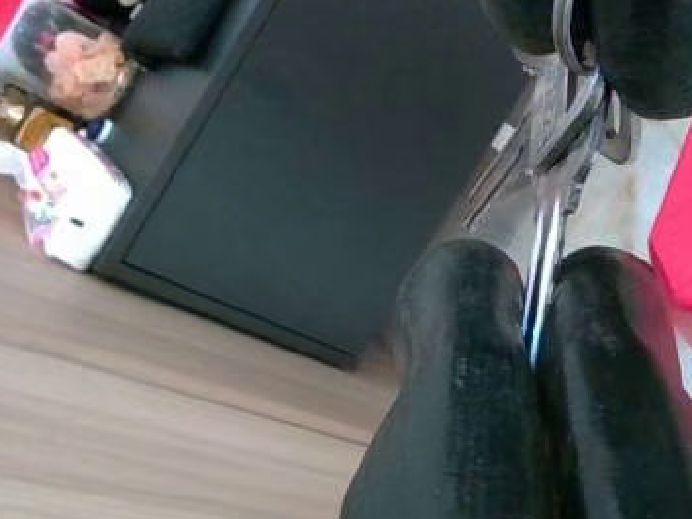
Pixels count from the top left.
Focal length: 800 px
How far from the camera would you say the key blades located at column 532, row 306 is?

8.7cm

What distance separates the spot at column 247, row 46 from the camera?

79.5cm

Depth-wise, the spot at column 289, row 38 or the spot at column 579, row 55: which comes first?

the spot at column 579, row 55

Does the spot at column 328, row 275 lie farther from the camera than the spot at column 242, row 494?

yes

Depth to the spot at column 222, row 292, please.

87.5cm

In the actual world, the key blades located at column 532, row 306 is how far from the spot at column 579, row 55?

2.9cm

